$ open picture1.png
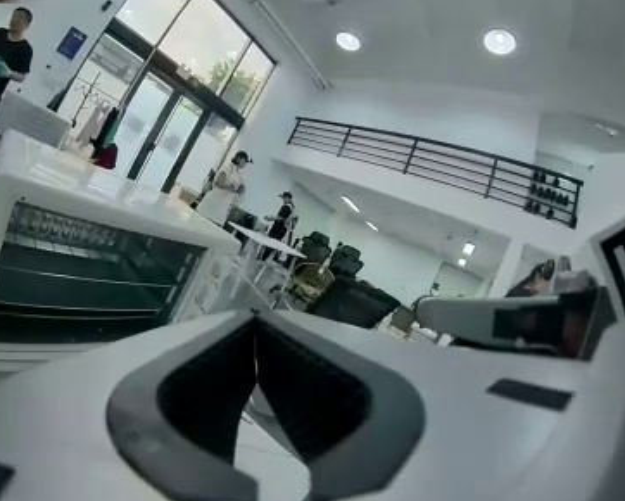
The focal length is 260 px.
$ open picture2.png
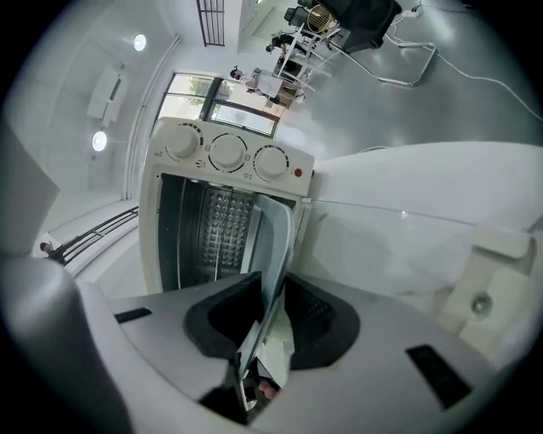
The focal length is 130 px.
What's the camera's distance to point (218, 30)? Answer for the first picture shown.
3.61 metres
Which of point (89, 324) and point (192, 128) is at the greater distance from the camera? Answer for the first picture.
point (192, 128)
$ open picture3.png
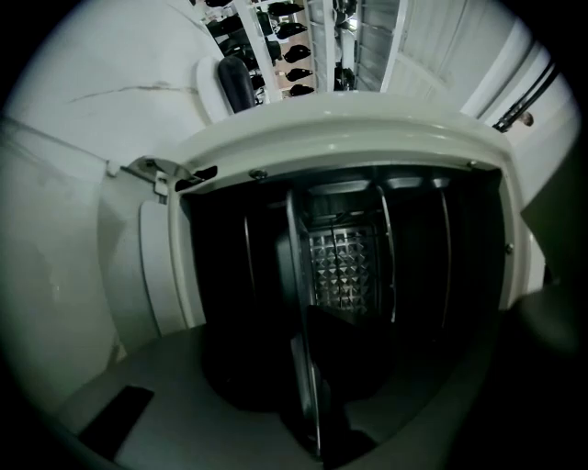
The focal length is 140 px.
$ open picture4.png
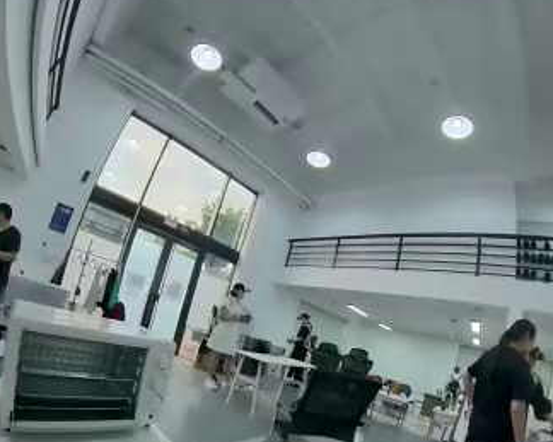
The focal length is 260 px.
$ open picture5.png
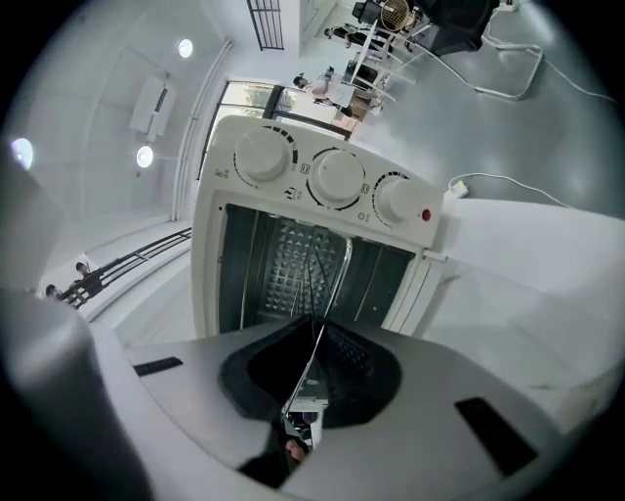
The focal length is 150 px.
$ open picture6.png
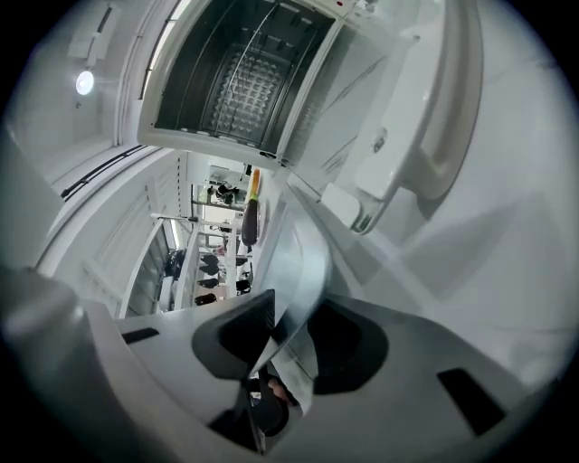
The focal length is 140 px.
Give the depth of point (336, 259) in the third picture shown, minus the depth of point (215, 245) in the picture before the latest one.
0.13 metres
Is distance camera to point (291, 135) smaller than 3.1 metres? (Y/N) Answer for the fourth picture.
N
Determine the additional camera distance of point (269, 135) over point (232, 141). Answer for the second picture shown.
3.78 metres
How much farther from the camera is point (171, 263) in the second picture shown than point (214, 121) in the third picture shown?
0.07 metres
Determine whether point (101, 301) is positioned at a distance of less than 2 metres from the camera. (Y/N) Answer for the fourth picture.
N
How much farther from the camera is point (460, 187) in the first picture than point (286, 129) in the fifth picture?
4.27 metres
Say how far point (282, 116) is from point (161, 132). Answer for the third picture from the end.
2.42 metres
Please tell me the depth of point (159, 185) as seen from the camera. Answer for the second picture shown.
0.15 metres
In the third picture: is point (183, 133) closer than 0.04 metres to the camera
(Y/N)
N
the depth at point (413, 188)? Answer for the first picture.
4.66 metres
